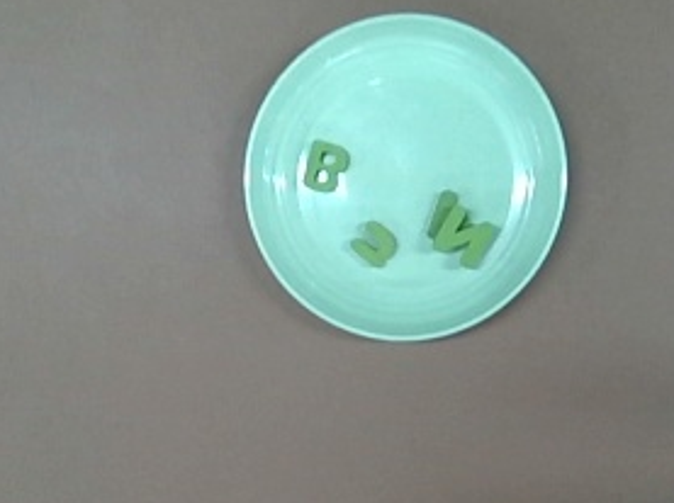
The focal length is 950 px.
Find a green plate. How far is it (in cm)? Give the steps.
Pixel: (402, 110)
Edge pixels: (406, 15), (406, 338)
Apparent size = 338 - 15 = 323 px
Actual size ≈ 19.7 cm
Depth = focal length * actual size / apparent size = 950 * 19.7 / 323 = 57.9 cm
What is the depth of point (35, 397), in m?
0.643
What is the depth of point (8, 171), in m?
0.621
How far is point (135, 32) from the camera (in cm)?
60.3
